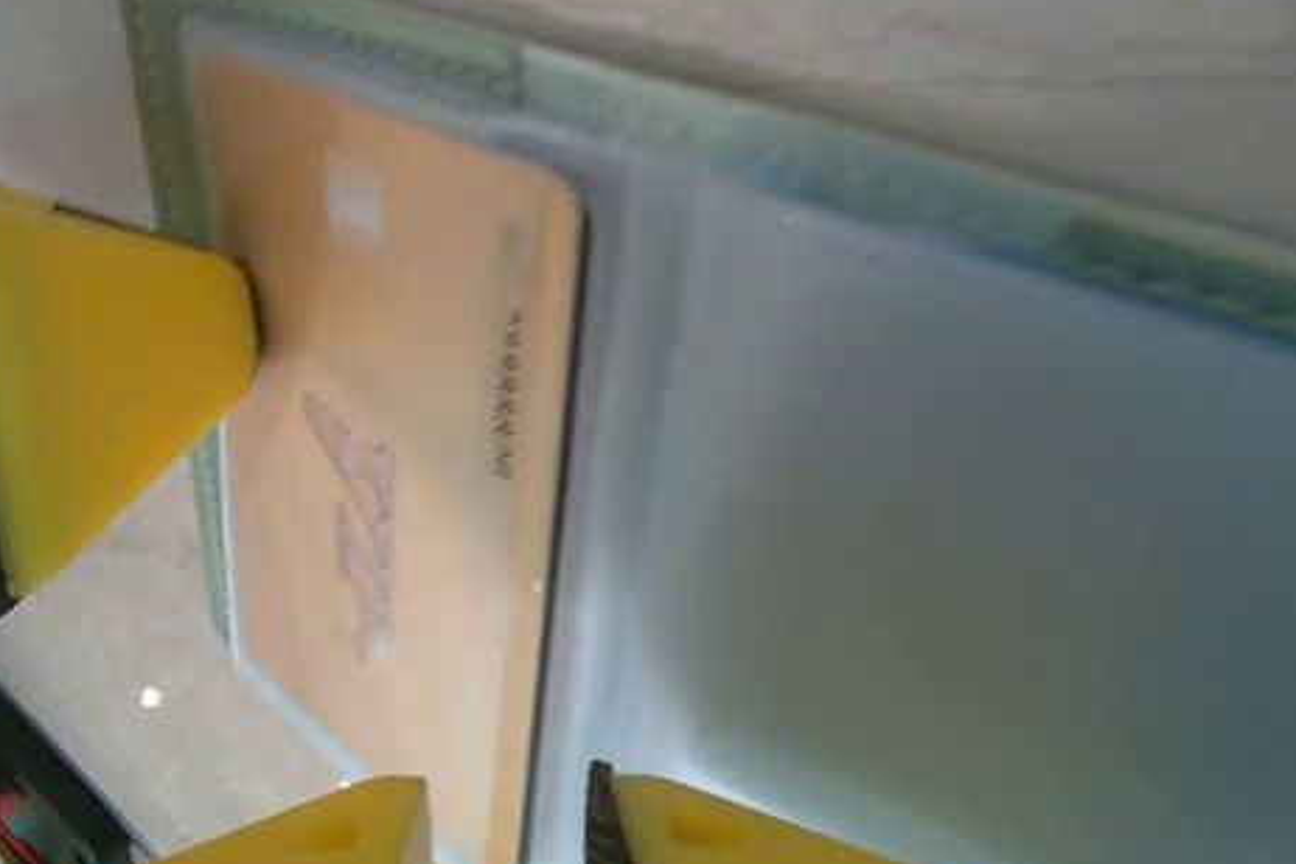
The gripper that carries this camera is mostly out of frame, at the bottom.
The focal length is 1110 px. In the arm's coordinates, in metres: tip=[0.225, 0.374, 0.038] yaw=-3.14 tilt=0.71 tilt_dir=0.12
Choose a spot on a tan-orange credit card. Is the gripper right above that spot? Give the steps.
Tan-orange credit card: at (391, 441)
Spot straight below the gripper: (667, 679)
Gap right in the picture ≈ -0.034 m
Gap up in the picture ≈ 0.015 m
Picture right, in the arm's axes = (cos(yaw), sin(yaw)) = (cos(-3.14), sin(-3.14)) = (-1.000, -0.002)
Picture up, in the arm's axes = (-sin(yaw), cos(yaw)) = (0.002, -1.000)
Move = gap right × picture right + gap up × picture up = -0.034 × (-1.000, -0.002) + 0.015 × (0.002, -1.000) = (0.034, -0.015) m
Goal = tip + move = (0.225, 0.374) + (0.034, -0.015) = (0.259, 0.359) m
Length of the move = √(0.034² + (-0.015)²) = 0.037 m
Lined up (within 0.02 m)? 0.037 ≥ 0.02, so no
